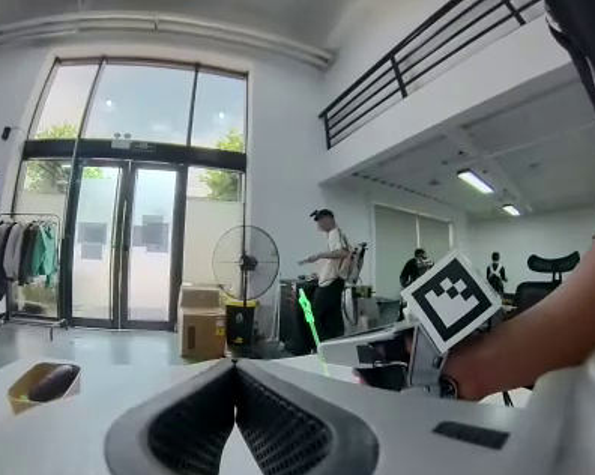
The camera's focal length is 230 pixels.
<question>Camera-to-spot at pixel (x=135, y=292) range? Round it. Use a full sentence.</question>
<answer>Seen from the camera, the spot at pixel (x=135, y=292) lies at a depth of 259 cm.</answer>
<question>Of the two, the spot at pixel (x=296, y=143) and the spot at pixel (x=256, y=283), which is closest to the camera? Use a full sentence.</question>
<answer>Of the spot at pixel (x=296, y=143) and the spot at pixel (x=256, y=283), the shallower in depth is the spot at pixel (x=256, y=283).</answer>
<question>Camera-to-spot at pixel (x=144, y=298) range? Round it. Use a full sentence.</question>
<answer>The estimated depth of the spot at pixel (x=144, y=298) from the camera is 265 cm.</answer>
